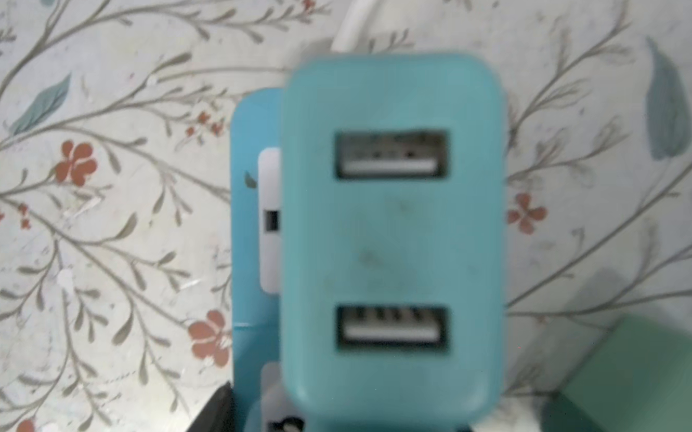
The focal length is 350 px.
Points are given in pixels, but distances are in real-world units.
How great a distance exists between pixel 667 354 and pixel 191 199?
0.465ft

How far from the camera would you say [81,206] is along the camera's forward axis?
0.392 feet

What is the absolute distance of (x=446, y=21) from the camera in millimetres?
111

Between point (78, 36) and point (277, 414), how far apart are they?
13.3cm

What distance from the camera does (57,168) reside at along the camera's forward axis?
0.119 metres

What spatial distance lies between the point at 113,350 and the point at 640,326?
0.548 ft

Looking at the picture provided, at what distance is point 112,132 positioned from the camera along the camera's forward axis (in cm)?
11.8

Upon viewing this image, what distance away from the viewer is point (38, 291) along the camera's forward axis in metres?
0.121

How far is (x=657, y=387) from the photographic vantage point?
91 millimetres

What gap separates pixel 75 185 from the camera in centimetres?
11.9

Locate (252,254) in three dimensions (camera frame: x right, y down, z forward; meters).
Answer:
(-0.023, 0.009, 0.087)

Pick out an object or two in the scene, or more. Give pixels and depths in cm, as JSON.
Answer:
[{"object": "spare plug", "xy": [683, 422], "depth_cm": 8.8}, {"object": "blue block", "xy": [253, 205], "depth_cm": 8.6}]

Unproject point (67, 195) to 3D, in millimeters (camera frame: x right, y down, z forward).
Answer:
(-98, -7, 119)

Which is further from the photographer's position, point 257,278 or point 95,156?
point 95,156

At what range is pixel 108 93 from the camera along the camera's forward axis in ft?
0.384

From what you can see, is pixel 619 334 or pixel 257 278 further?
pixel 619 334

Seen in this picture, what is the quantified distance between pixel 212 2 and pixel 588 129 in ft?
0.417
